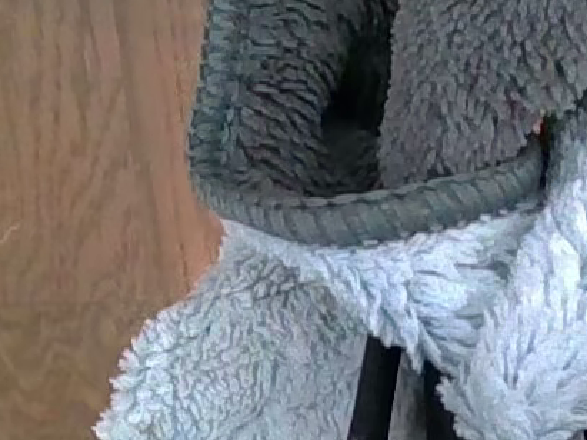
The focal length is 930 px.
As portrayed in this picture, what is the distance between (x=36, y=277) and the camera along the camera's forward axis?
0.513 metres

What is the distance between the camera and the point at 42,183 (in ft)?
1.623

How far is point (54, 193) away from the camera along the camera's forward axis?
49.6 cm

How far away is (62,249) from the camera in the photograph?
50.6 cm

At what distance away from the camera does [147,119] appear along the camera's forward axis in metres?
0.480
